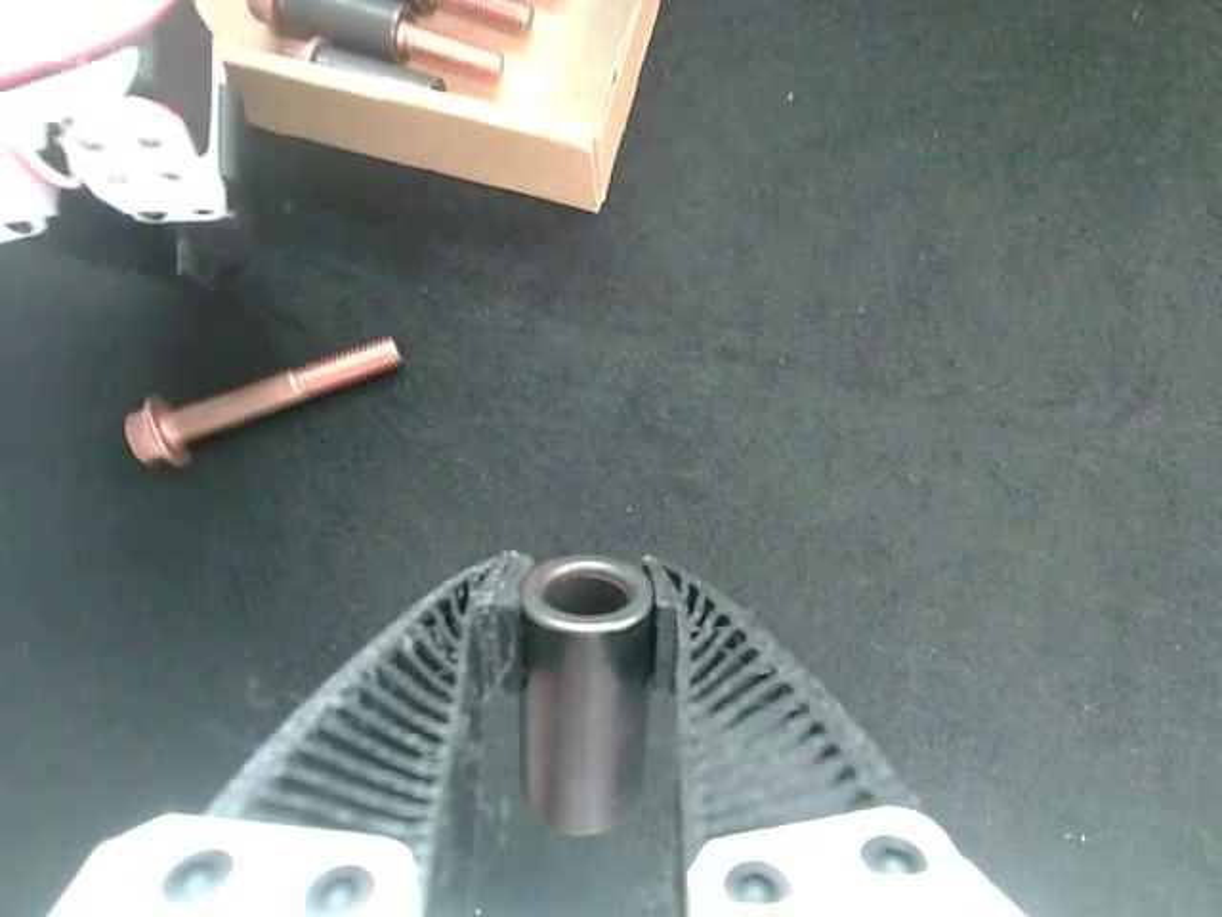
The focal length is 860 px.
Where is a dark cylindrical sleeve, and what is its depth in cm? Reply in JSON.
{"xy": [583, 698], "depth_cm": 12.0}
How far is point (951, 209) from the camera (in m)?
0.260
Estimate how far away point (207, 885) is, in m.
0.072
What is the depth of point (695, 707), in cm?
9.9
